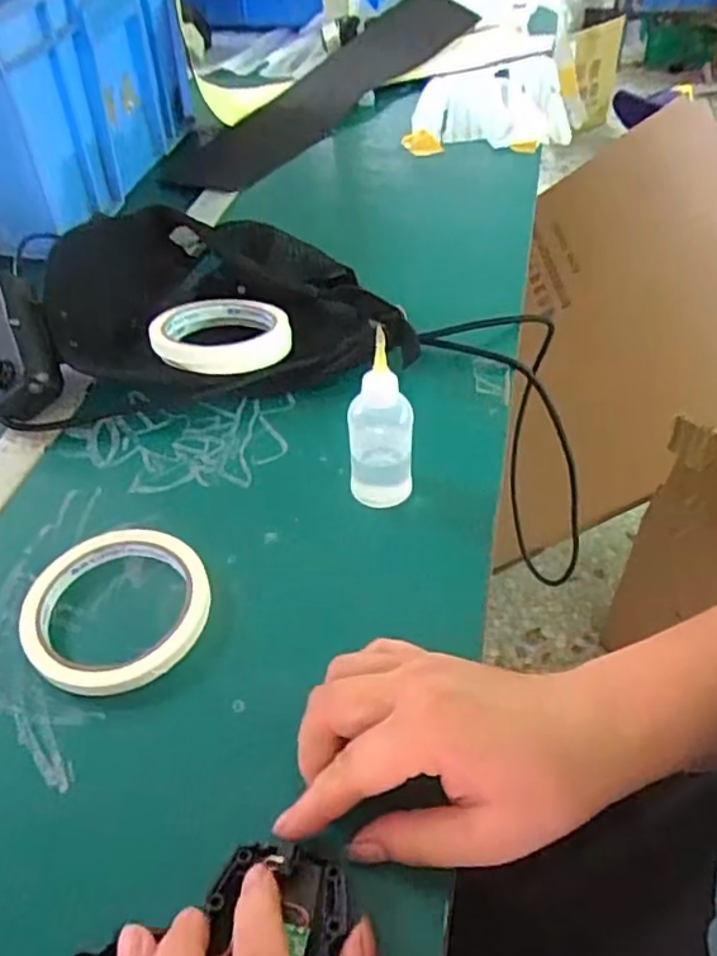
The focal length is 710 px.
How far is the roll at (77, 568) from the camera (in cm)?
37.6
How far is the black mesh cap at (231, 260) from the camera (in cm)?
51.8
